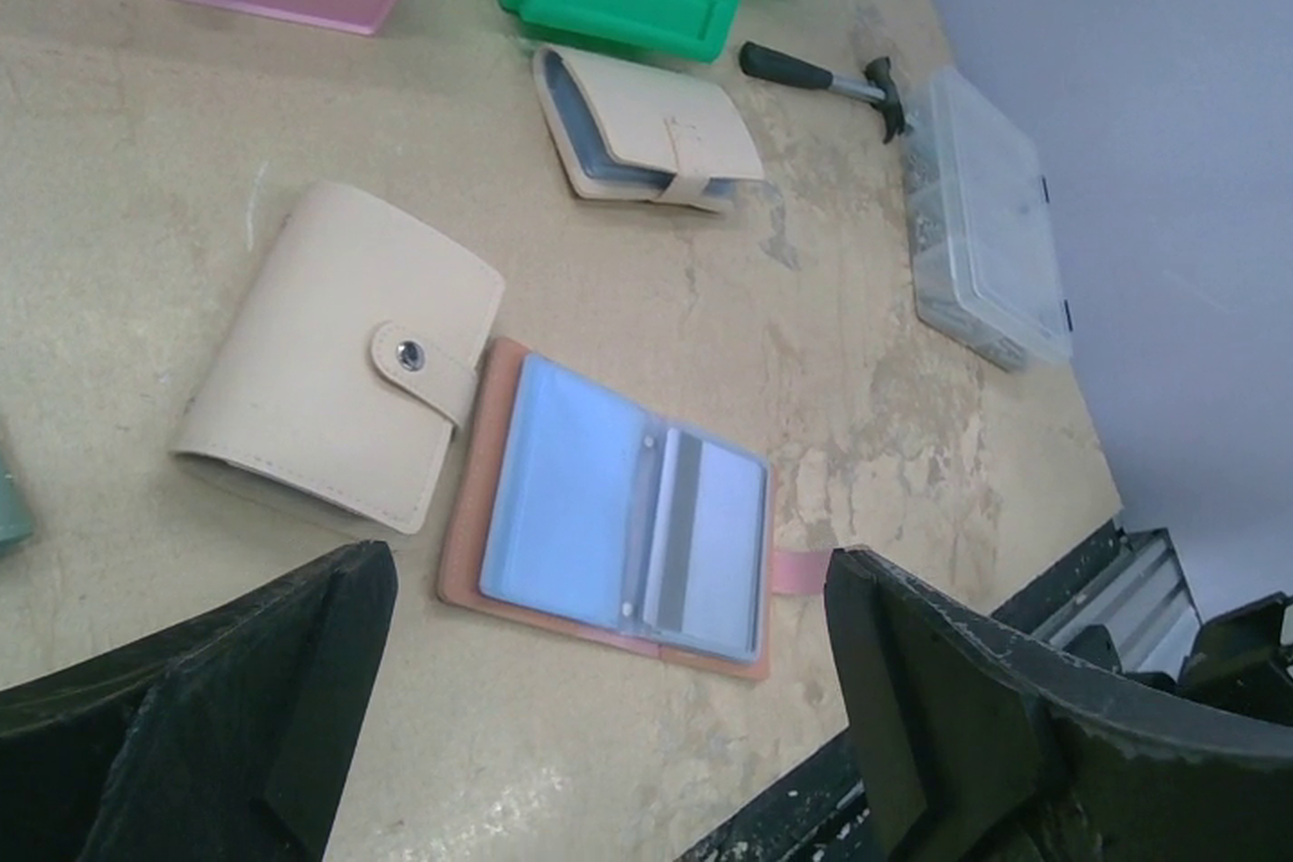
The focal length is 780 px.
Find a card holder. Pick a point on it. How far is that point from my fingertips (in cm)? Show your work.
Where the fingertips would meet: pixel (607, 561), depth: about 14.8 cm
Card holder: pixel (628, 532), depth: about 31.6 cm
Forward = object depth - fingertip depth = 31.6 - 14.8 = 16.8 cm
Right of the fingertips: about 0.0 cm
Down from the fingertips: about 1.6 cm
Total distance = sqrt(forward^2 + right^2 + down^2) = sqrt(16.8^2 + 0.0^2 + 1.6^2) = 16.9 cm
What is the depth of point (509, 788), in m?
0.266
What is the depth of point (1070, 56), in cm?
67.7
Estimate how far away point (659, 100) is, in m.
0.365
